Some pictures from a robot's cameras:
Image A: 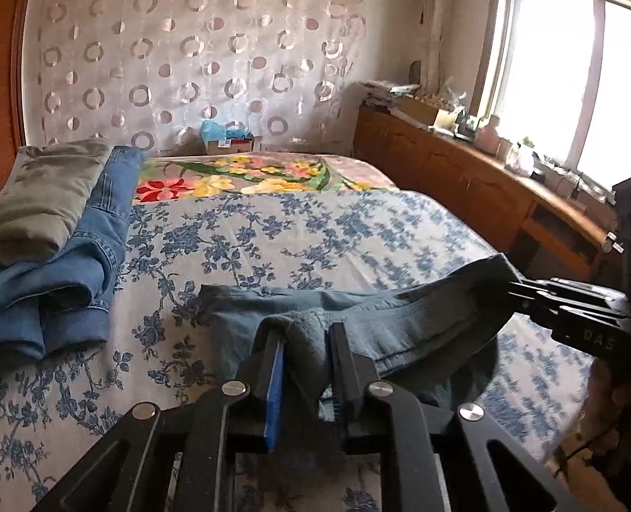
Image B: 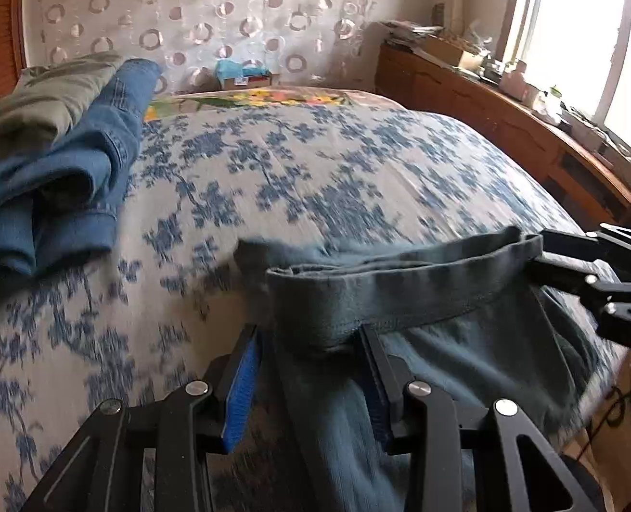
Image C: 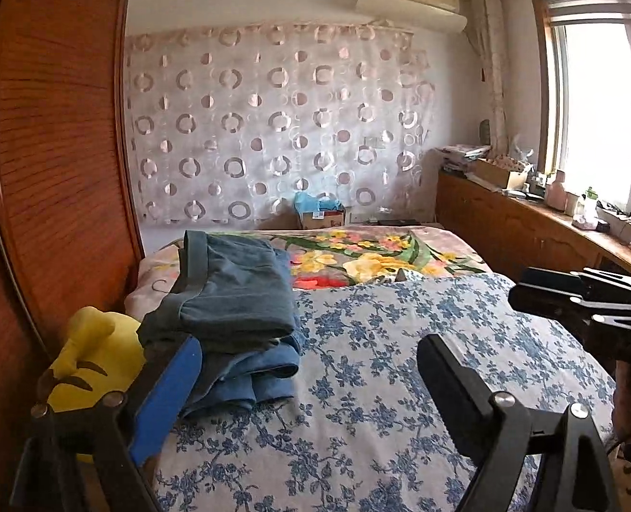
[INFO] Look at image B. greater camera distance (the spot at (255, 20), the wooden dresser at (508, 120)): the spot at (255, 20)
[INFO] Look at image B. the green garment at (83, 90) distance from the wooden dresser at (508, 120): 153.7 cm
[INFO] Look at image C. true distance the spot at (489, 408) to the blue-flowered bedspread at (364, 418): 27.1 cm
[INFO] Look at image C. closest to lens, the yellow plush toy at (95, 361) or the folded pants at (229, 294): the folded pants
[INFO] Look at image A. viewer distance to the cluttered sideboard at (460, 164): 138.7 cm
